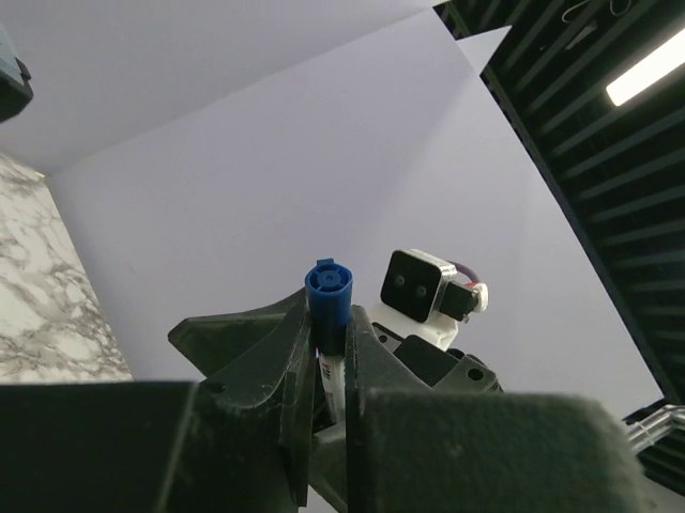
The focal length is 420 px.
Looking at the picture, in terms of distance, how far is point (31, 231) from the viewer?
2.325ft

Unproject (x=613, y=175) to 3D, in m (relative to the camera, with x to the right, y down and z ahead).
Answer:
(1.431, -0.458, 2.211)

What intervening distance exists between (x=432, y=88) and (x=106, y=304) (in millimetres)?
821

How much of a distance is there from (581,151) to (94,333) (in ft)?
8.238

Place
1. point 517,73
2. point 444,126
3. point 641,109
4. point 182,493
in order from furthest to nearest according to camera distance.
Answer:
point 517,73 > point 641,109 > point 444,126 > point 182,493

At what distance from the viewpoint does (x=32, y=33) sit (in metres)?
0.573

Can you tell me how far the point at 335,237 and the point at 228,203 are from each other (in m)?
0.237

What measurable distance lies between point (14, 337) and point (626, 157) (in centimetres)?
250.2

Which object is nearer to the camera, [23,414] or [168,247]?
[23,414]

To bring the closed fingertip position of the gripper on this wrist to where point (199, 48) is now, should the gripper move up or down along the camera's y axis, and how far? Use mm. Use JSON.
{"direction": "up", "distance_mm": 400}

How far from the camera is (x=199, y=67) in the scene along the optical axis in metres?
0.790

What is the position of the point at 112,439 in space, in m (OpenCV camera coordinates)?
(-0.018, 0.014, 0.032)

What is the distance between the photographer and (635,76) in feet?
5.702

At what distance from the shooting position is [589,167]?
2322 millimetres

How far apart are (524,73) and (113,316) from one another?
2.595 m

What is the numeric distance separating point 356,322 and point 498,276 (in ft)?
2.628

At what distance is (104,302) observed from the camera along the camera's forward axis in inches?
32.92

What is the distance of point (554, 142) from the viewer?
8.202ft

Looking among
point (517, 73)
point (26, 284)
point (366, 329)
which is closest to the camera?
point (366, 329)

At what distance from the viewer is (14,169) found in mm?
753

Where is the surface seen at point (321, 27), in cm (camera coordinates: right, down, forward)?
(-4.8, -47.3, 83.9)

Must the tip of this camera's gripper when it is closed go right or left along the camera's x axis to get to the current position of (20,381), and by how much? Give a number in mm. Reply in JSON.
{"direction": "left", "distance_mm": 401}

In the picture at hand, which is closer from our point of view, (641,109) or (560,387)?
(560,387)

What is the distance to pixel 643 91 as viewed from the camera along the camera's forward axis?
72.41 inches

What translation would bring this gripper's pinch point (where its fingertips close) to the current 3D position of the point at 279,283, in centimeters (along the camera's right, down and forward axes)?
(-12.8, 2.7, 71.2)

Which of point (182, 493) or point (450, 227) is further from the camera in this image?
point (450, 227)

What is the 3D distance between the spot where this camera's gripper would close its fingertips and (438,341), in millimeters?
144
